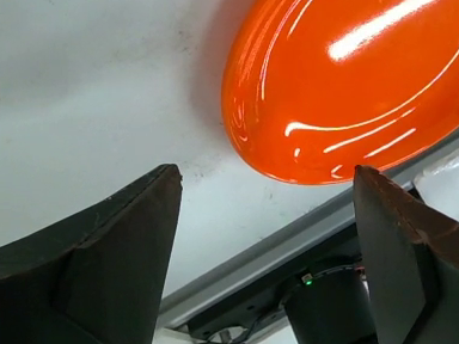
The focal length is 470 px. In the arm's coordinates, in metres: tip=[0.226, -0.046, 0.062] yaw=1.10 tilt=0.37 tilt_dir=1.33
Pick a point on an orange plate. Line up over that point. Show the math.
Orange plate: pixel (392, 28)
Where the gripper would land: (230, 99)
Offset right in the picture: about 0.075 m
Offset up in the picture: about 0.005 m
Picture right, in the arm's axes = (cos(yaw), sin(yaw)) = (cos(1.10), sin(1.10)) = (0.454, 0.891)
Picture up, in the arm's axes = (-sin(yaw), cos(yaw)) = (-0.891, 0.454)
Move = offset right * picture right + offset up * picture up = 0.075 * (0.454, 0.891) + 0.005 * (-0.891, 0.454) = (0.030, 0.069) m
New position = tip + move = (0.226, -0.046) + (0.030, 0.069) = (0.256, 0.023) m
Length of the move = sqrt(0.030^2 + 0.069^2) = 0.075 m
Already lined up (within 0.02 m)? 0.075 >= 0.02, so no
